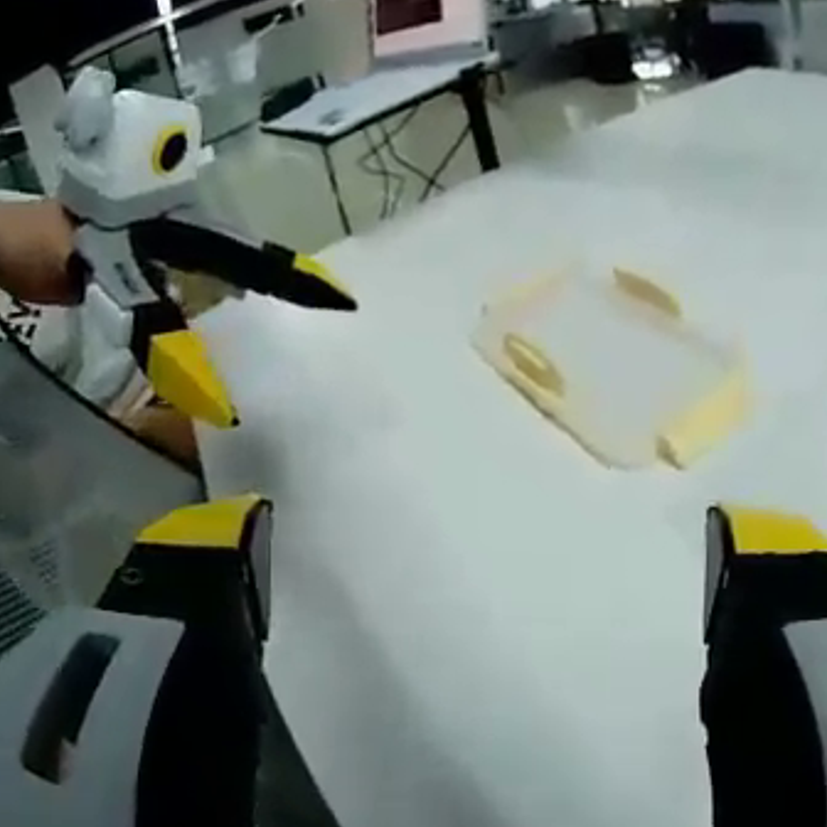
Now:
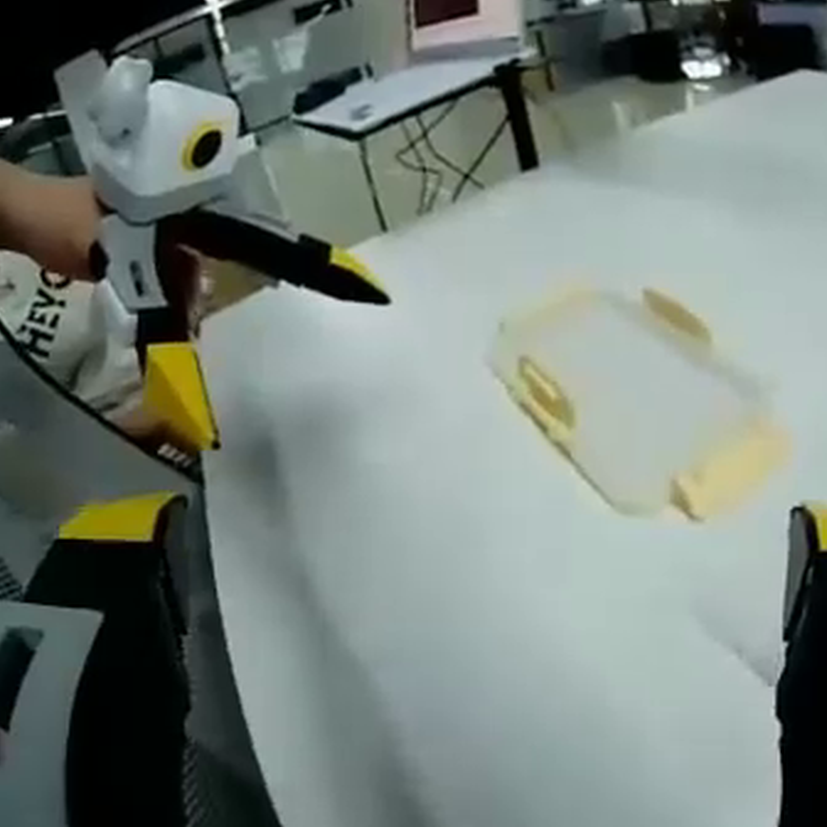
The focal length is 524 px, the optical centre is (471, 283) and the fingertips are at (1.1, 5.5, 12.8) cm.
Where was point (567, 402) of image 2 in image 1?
[555, 372]
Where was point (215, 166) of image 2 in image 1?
[182, 170]
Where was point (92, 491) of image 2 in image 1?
[96, 489]
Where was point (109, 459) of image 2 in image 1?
[114, 456]
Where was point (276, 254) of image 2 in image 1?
[242, 262]
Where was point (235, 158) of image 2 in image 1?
[197, 166]
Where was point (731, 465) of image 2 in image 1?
[709, 421]
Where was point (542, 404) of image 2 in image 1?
[530, 376]
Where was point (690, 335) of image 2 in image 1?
[660, 309]
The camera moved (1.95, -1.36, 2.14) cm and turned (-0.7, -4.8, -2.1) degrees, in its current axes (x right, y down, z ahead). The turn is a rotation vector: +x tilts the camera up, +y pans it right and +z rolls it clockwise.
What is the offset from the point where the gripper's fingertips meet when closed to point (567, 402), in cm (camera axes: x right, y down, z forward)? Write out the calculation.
In image 1: (555, 372)
Lens distortion: too large to triangulate
Depth: about 25.0 cm
Right of the camera: about 4.7 cm
Down from the camera: about 5.9 cm
From the fingertips = (right, down, depth) - fingertips = (4.7, 5.9, 25.0) - (1.1, 5.5, 12.8) = (3.6, 0.4, 12.2) cm
Would closing now pinch that exact spot? no
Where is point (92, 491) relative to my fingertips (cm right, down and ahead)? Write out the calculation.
In image 1: (96, 489)
Lens distortion: too large to triangulate
Depth: about 23.0 cm
Right of the camera: about -22.3 cm
Down from the camera: about 12.2 cm
From the fingertips = (right, down, depth) - fingertips = (-22.3, 12.2, 23.0) - (1.1, 5.5, 12.8) = (-23.4, 6.7, 10.2) cm
Would closing now pinch that exact spot? no
